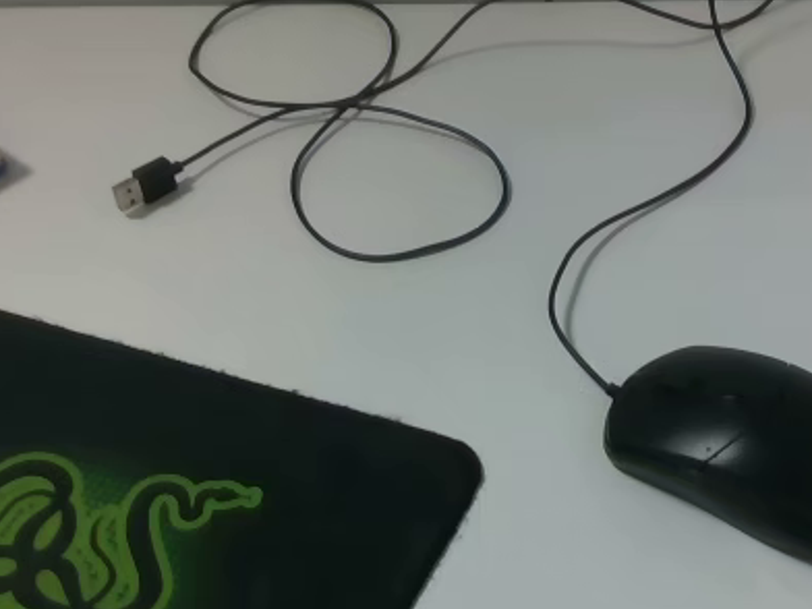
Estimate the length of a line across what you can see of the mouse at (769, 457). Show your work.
Actual span ≈ 5.8 cm
Opposite edges: (735, 527), (811, 375)
Span in pixels = √((811 − 735)² + (527 − 375)²) = 170 px
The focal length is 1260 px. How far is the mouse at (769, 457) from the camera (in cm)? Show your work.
Distance = focal length × actual span ÷ span in pixels = 1260 × 5.8 ÷ 170 = 43.0 cm
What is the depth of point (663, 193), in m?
0.547
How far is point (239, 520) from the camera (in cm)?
45.5
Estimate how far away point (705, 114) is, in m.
0.578
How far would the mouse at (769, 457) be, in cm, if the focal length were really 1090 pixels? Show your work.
Distance = focal length × actual span ÷ span in pixels = 1090 × 5.8 ÷ 170 = 37.2 cm
